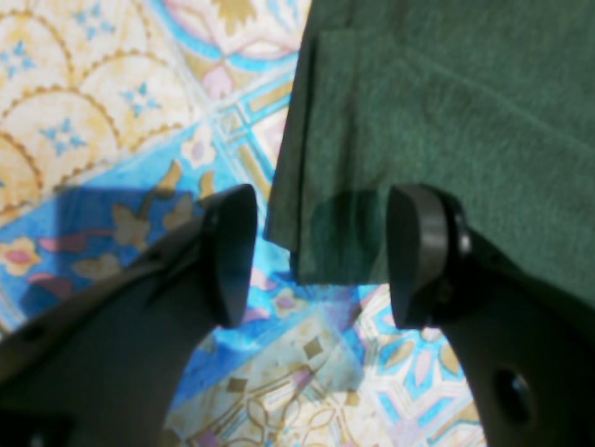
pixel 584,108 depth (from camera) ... 16.1 centimetres
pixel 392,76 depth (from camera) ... 14.3 centimetres
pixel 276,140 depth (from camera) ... 13.9 centimetres
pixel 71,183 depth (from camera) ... 12.8 centimetres
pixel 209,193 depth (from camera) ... 13.6 centimetres
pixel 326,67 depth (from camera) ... 13.7 centimetres
